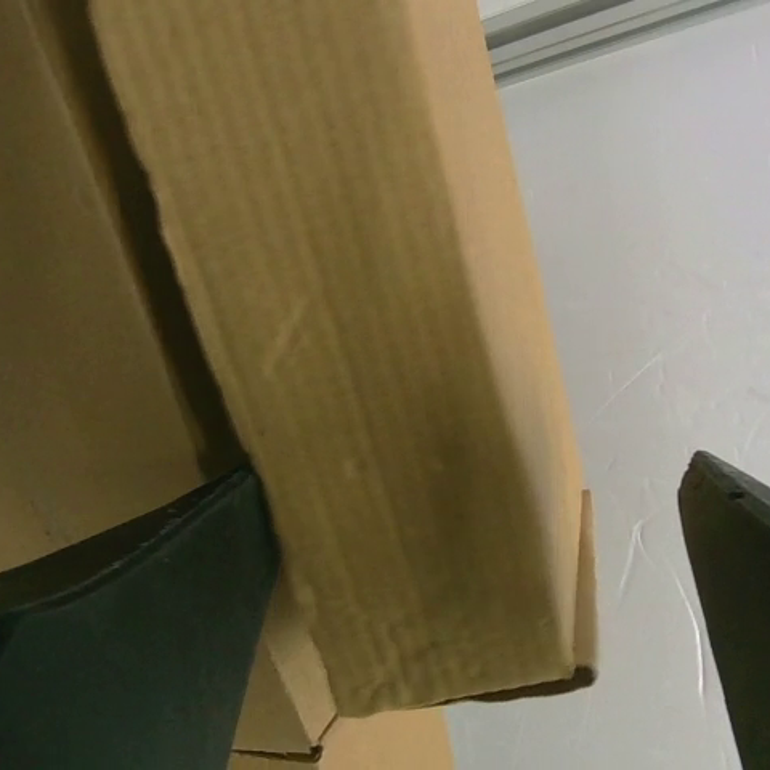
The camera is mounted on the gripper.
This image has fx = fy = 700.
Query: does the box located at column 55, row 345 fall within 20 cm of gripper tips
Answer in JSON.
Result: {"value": true}
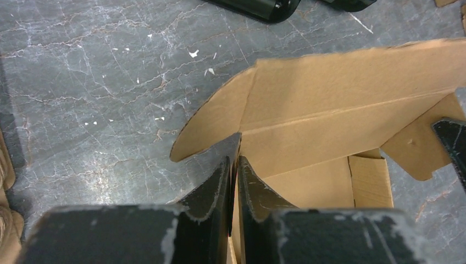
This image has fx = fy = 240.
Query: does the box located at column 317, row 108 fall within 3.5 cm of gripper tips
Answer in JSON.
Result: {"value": false}
